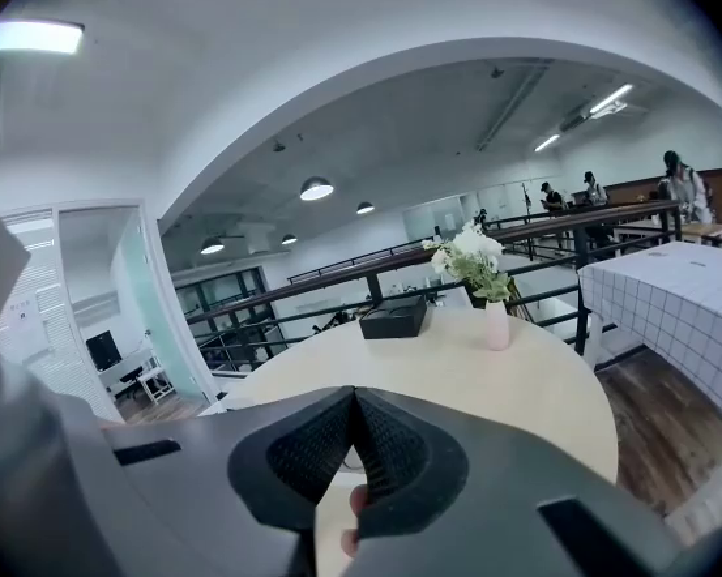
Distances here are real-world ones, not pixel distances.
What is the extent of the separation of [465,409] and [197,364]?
7.555ft

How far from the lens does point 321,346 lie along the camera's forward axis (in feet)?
2.438

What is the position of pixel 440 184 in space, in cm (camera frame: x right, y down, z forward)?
(206.5, -270.3, 461.7)

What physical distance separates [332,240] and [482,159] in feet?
15.235

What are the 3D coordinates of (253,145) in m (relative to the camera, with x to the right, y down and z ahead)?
(-0.760, -1.031, 1.135)

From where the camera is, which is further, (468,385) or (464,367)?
(464,367)

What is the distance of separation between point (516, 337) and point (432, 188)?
17.335 feet

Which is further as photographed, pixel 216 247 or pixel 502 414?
pixel 216 247

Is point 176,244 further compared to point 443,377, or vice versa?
point 176,244

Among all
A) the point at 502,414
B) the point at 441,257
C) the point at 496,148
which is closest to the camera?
the point at 502,414

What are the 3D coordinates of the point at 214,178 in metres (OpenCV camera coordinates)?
(-1.205, -0.924, 1.292)

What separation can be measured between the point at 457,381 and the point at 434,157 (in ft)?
18.562

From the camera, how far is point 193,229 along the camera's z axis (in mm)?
3502

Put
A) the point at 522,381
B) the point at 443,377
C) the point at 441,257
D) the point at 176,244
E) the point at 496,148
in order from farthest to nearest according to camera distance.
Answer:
the point at 496,148 → the point at 176,244 → the point at 441,257 → the point at 443,377 → the point at 522,381

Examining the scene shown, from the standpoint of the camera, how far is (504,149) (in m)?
3.862

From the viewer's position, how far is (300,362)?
65.5cm

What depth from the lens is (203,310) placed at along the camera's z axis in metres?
4.298

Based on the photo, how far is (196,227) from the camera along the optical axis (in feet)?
11.633

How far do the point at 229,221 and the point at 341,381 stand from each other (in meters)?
5.083

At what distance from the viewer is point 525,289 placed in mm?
3289

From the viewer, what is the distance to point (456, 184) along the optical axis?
14.829 ft

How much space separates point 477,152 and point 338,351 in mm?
5943

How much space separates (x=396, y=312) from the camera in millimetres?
660
